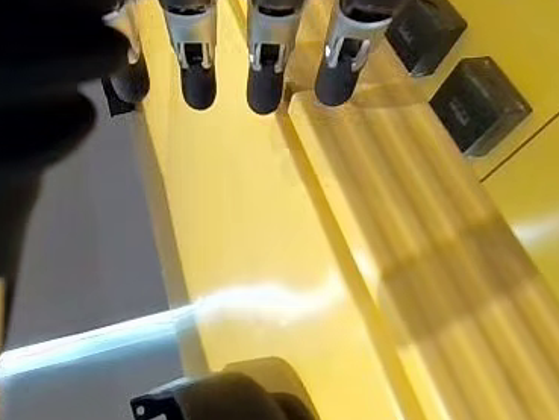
(1) From the camera, how far is pixel (340, 147) (centimetres)? A rough figure will do.
Solution: 18
(2) Camera-wise, pixel (450, 378) or pixel (17, 243), which is closer?
Solution: pixel (17, 243)
(3) how far away is pixel (471, 28) from the camera in this shot
(Unit: centimetres) A rough figure will do.
Solution: 69
(4) Please report how much more distance separates the camera from pixel (367, 137) than from pixel (346, 56). (Unit: centimetres) A rough figure will do.
Solution: 4
(5) what depth is pixel (338, 126) at
(Unit: centimetres) A rough figure will do.
Solution: 18
